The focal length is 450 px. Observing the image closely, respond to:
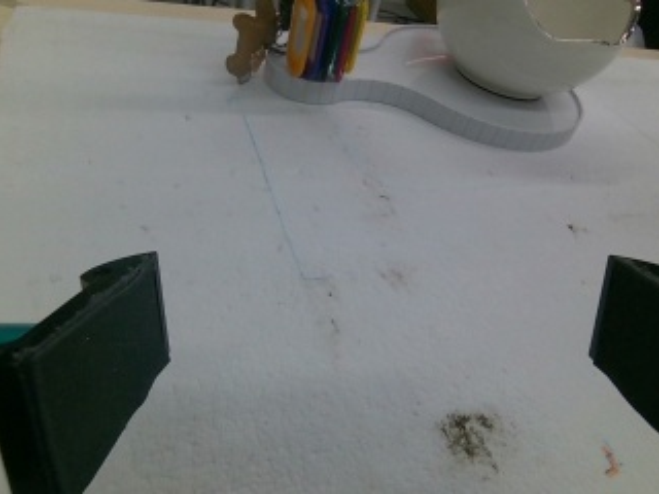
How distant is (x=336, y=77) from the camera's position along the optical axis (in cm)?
28.3

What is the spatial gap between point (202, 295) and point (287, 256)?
4.2 cm

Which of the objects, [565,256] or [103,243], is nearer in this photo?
[103,243]

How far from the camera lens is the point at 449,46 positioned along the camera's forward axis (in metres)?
0.325

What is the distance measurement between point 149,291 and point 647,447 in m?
0.195

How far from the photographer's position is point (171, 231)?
0.198 meters

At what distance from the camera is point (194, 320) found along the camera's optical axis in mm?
171

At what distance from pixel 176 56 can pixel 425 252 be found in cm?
21.5

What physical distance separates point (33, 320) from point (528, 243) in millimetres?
231

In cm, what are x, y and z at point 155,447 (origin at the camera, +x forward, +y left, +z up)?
(13.8, 5.4, -6.2)

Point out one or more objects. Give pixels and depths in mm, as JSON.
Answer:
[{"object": "bowl", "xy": [524, 46], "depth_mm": 283}]

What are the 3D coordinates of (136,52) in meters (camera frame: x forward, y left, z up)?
(0.294, 0.127, 0.128)

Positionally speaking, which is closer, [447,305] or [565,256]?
[447,305]

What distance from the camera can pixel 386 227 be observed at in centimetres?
22.8

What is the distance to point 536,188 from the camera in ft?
0.927

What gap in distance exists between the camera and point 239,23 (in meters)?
0.272

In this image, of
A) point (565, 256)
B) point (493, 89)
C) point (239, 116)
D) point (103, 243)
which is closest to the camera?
point (103, 243)

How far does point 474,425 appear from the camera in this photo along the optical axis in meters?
0.164
